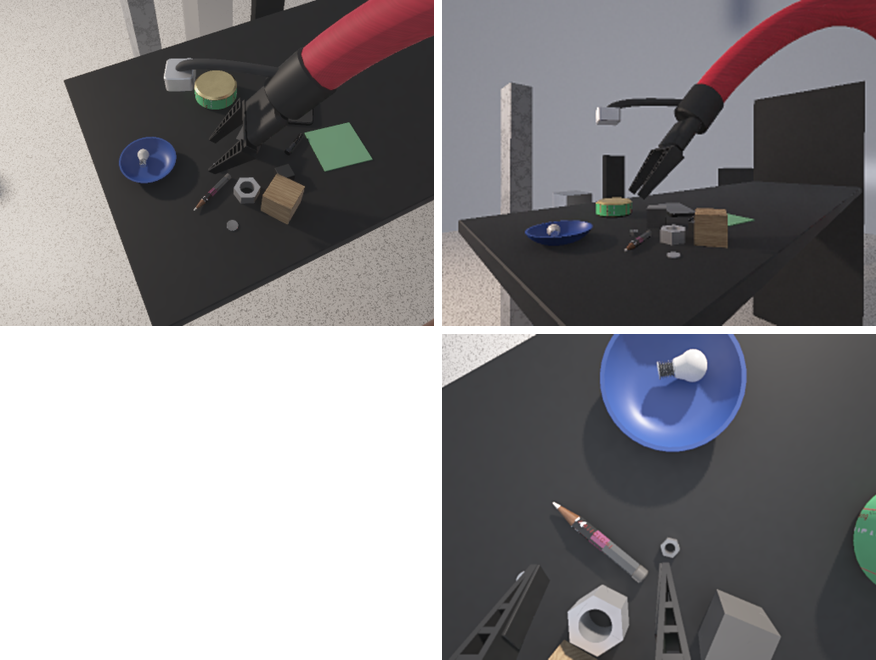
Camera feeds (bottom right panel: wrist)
- What distance separates the bowl seen at [672, 399] from the camera?
Options: 10.9 cm | 6.3 cm | 18.8 cm
- 18.8 cm
- Depth reading at the bulb seen at [684, 367]?
Options: 10.6 cm | 16.9 cm
- 16.9 cm
- I want the one farther from the camera, the cube seen at [736, 631] or the nut seen at [667, 552].
Options: the cube | the nut
- the nut
